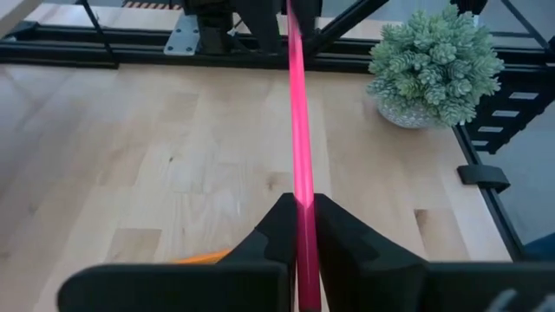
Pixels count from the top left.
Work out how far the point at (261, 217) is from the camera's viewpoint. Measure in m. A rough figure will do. ~0.31 m
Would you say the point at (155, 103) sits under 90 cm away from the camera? yes
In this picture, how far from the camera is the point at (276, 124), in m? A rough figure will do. ~0.40 m
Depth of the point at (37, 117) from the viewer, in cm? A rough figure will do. ~39 cm
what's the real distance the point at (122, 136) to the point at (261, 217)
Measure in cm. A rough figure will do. ~22 cm
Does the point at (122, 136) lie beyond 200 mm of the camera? yes
